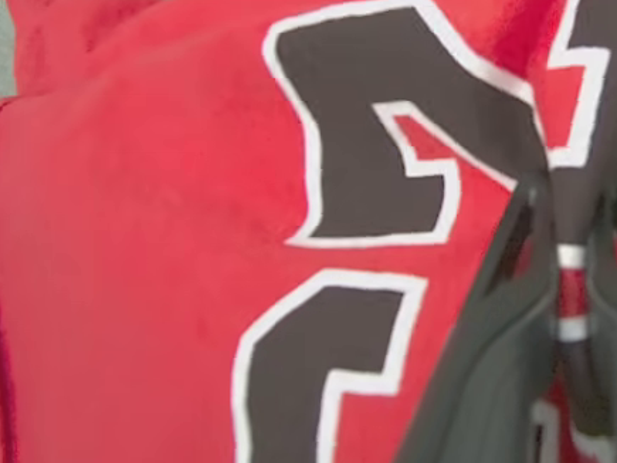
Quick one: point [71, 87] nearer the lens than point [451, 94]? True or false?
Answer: false
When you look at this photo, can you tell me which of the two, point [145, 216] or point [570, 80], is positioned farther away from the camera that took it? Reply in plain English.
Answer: Point [145, 216] sits farther back.
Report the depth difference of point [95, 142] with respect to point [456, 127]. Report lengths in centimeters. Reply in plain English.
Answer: by 7.6 cm
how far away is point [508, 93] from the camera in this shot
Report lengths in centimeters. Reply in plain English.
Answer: I'd say 10.8 cm.
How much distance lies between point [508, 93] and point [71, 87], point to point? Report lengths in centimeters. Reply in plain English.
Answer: They're about 14.3 cm apart.
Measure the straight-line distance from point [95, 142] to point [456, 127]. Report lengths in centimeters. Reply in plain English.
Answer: About 10.7 cm apart.
